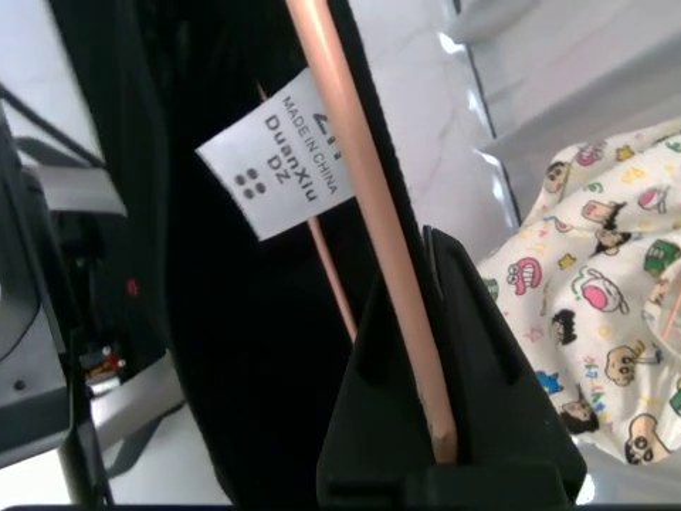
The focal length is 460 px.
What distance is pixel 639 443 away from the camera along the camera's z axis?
366 millimetres

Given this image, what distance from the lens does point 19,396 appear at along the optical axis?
0.31 metres

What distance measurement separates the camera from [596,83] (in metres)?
1.14

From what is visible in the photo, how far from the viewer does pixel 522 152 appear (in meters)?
1.41

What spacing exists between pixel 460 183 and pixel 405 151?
0.707 ft

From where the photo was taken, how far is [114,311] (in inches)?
33.66

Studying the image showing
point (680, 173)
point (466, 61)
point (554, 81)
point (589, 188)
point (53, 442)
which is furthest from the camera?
point (466, 61)

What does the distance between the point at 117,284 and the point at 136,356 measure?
0.439 ft

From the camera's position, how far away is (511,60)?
1410 millimetres

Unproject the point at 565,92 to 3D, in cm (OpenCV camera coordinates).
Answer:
(64.6, -46.6, 125.7)

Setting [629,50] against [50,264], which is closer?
[50,264]

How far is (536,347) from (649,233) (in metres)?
0.18

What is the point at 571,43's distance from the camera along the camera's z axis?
4.039 ft

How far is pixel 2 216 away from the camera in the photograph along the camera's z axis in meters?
0.32

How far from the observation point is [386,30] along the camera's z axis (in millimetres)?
1428

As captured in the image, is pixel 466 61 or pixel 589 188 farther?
pixel 466 61

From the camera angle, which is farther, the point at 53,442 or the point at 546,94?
the point at 546,94

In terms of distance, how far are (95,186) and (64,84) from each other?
0.39 meters

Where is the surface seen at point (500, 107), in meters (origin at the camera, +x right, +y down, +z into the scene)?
(0.529, -0.489, 1.472)

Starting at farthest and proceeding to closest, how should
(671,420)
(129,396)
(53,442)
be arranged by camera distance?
1. (129,396)
2. (671,420)
3. (53,442)

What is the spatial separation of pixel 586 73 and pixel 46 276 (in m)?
1.34

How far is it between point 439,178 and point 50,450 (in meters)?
1.28

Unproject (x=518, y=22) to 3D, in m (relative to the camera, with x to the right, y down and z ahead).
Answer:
(0.548, -0.717, 1.358)
